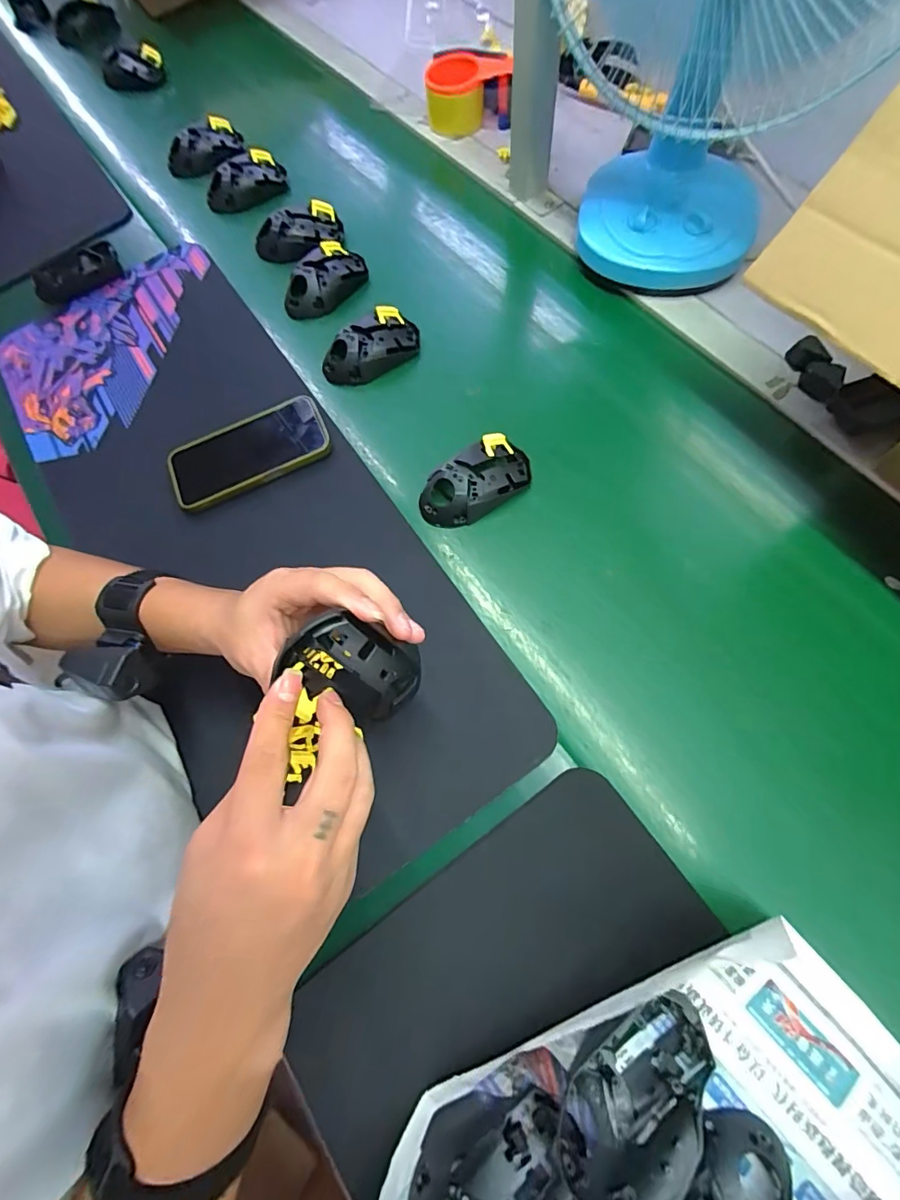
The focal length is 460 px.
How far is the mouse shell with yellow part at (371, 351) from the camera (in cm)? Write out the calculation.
Endpoints: (326, 379), (412, 322)
Physical span ≈ 11.7 cm
Span in the image = √((412 − 326)² + (379 − 322)²) = 103 px
Distance = focal length × physical span / span in the image = 460 × 11.7 / 103 = 52.3 cm
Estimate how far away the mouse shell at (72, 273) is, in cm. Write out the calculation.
Endpoints: (35, 294), (117, 254)
Physical span ≈ 11.7 cm
Span in the image = √((117 − 35)² + (294 − 254)²) = 91 px
Distance = focal length × physical span / span in the image = 460 × 11.7 / 91 = 59.1 cm
